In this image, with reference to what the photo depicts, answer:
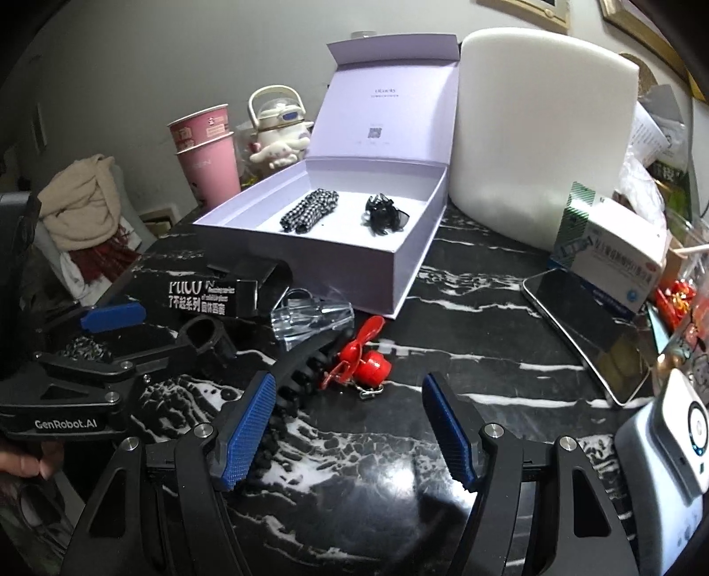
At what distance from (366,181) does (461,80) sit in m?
0.223

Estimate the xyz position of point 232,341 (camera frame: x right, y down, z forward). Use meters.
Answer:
(-0.093, 0.031, 0.202)

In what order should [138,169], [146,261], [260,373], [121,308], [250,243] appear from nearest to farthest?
[260,373]
[121,308]
[250,243]
[146,261]
[138,169]

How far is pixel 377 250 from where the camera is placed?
17.1 cm

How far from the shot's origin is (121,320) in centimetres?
16.0

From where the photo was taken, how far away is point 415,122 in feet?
1.034

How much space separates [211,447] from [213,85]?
0.868 meters

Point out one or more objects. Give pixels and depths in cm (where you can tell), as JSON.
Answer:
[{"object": "phone", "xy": [590, 337]}, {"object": "medicine box", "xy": [616, 253]}, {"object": "red fan clip", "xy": [359, 361], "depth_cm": 15.5}]

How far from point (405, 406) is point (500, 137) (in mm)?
292

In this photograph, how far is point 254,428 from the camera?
0.090 meters

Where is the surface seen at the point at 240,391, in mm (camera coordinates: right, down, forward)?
(-74, 61, 169)

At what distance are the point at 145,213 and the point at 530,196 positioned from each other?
4.275ft

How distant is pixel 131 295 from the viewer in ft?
0.893

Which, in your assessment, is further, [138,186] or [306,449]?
[138,186]

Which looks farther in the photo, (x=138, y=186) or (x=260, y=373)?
(x=138, y=186)

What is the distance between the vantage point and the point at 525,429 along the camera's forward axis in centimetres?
12.7

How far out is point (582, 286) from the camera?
0.193 metres

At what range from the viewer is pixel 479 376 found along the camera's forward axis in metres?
0.159
